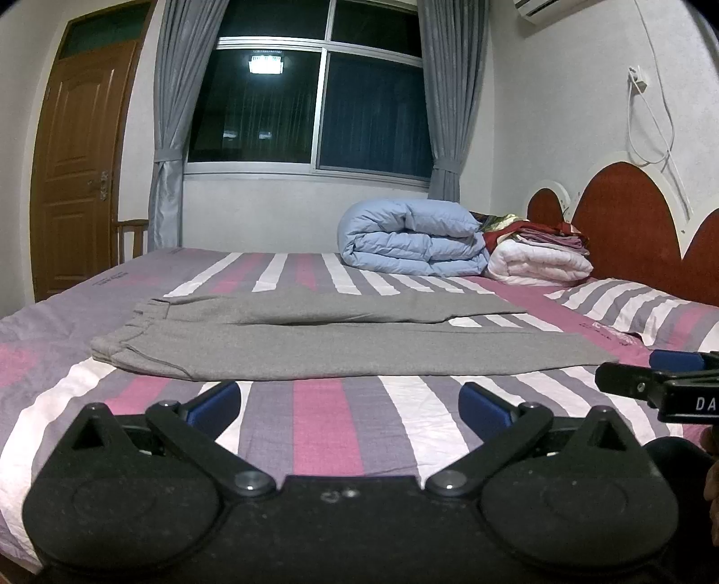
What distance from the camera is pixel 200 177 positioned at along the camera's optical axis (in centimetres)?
172.2

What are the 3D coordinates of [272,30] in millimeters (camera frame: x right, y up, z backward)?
(-527, 1794, -1574)

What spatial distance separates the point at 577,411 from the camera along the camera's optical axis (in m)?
0.316

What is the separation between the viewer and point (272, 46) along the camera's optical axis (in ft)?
5.281

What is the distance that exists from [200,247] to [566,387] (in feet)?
6.256

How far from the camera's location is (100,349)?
0.361m

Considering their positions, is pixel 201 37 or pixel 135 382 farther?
pixel 201 37

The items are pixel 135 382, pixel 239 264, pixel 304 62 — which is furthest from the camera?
pixel 304 62

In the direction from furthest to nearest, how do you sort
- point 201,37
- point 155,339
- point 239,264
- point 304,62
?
point 304,62, point 201,37, point 239,264, point 155,339

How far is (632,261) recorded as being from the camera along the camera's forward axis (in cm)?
97.7

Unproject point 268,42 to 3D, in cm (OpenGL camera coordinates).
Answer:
(-54.7, 168.3, -159.4)

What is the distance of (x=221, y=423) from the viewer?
11.4cm

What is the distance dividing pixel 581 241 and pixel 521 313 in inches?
32.09

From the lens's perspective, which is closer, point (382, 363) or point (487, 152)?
point (382, 363)

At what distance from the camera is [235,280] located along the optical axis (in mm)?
855

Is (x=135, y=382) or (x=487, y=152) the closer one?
(x=135, y=382)

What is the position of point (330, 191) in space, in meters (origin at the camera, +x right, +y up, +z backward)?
(-0.139, 0.690, -1.924)

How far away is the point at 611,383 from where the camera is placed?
5.85 inches

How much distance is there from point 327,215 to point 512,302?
4.418 feet

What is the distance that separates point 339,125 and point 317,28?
756mm

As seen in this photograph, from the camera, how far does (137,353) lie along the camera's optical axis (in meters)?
0.379

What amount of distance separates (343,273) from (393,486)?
3.265 feet

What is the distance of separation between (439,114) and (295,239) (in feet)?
3.933
